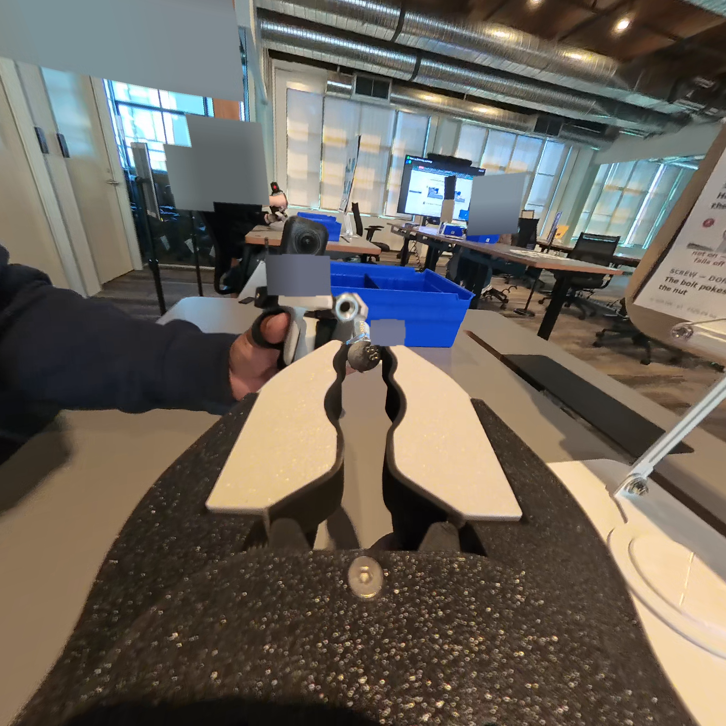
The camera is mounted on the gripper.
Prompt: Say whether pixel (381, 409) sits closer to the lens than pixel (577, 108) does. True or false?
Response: true

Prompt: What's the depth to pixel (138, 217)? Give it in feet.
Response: 11.8

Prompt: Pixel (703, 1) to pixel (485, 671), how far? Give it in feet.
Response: 14.6

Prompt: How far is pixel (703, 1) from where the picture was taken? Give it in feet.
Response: 7.6

